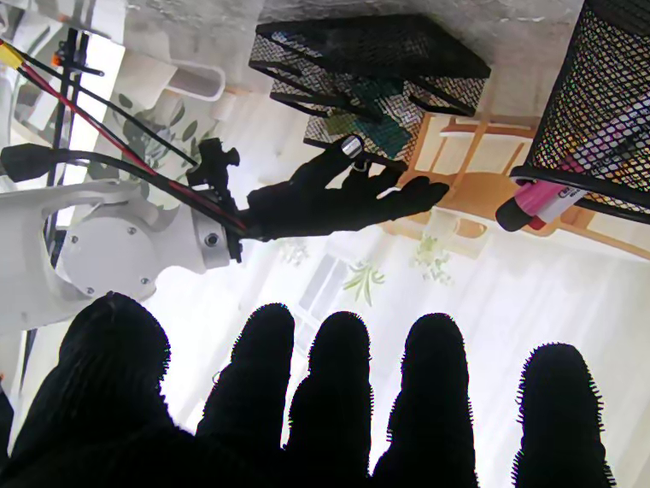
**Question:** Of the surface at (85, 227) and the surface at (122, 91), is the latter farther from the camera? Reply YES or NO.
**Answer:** YES

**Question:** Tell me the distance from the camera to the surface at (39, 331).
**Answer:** 131.1 centimeters

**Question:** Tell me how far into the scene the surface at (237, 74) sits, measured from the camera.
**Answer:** 84.6 centimeters

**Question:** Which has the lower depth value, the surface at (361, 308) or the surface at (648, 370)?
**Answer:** the surface at (648, 370)

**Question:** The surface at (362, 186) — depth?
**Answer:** 43.7 centimeters

